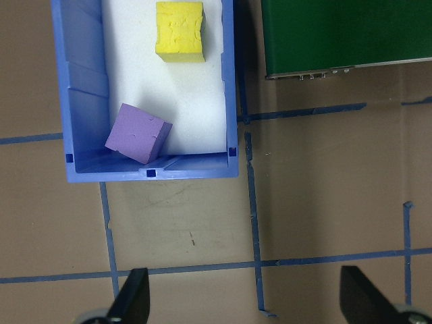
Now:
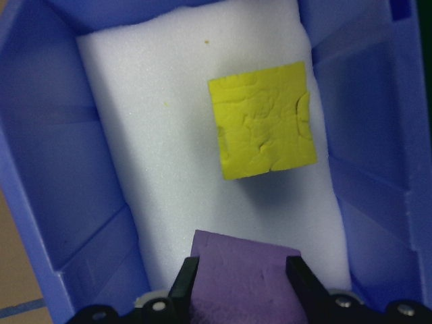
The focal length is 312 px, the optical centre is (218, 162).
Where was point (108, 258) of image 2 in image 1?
[89, 85]
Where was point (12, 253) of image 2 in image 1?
[28, 103]
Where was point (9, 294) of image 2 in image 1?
[19, 130]
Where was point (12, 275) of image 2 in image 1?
[25, 117]
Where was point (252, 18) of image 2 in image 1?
out of view
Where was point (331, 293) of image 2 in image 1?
on the gripper
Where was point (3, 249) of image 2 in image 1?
[23, 99]
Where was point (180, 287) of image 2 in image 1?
on the gripper
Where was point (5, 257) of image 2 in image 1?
[23, 105]
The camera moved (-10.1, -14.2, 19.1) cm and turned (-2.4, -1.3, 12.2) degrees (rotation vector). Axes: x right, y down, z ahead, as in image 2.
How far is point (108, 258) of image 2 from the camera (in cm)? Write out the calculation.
In image 1: (89, 85)
Lens distortion: small
Corrected for the turn = (89, 85) rotated by (2.4, 1.3, -12.2) degrees = (81, 100)
Parallax in y = 100 − 258 = -158 px
Pixels from centre = 100 − 162 = -62 px
Depth = (focal length × move down − pixels from centre × move ahead) / parallax = (312 × (-14.2) − (-62) × 19.1) / (-158) = (-4430.4 − (-1184.2)) / (-158) = -3246.2 / (-158) = 20.5 cm
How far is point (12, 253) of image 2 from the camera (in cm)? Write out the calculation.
In image 1: (28, 103)
Lens distortion: small
Corrected for the turn = (28, 103) rotated by (2.4, 1.3, -12.2) degrees = (27, 131)
Parallax in y = 131 − 253 = -122 px
Pixels from centre = 131 − 162 = -31 px
Depth = (focal length × move down − pixels from centre × move ahead) / parallax = (312 × (-14.2) − (-31) × 19.1) / (-122) = (-4430.4 − (-592.1)) / (-122) = -3838.3 / (-122) = 31.5 cm
